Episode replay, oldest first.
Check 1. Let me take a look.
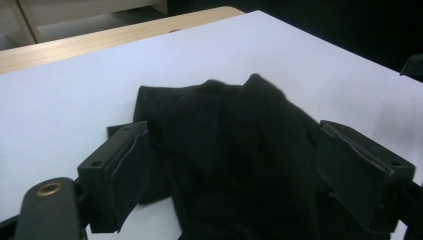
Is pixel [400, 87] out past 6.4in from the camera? Yep
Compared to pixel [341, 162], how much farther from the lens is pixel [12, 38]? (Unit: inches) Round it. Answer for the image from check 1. 44in
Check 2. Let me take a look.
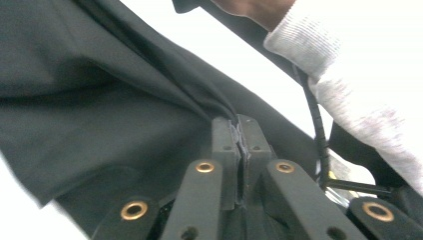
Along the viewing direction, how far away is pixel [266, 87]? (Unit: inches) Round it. 14in
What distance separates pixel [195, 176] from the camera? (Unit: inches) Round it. 3in
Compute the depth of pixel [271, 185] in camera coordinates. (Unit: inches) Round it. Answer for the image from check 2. 3in
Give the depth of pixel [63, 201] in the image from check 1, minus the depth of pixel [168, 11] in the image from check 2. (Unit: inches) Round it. -12in
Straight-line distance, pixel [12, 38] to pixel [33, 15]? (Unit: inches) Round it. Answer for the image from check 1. 9in
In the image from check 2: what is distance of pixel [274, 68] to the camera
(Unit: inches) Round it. 16in
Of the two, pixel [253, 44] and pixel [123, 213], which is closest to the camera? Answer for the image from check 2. Pixel [123, 213]
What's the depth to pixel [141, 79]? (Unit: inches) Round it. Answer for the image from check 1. 12in
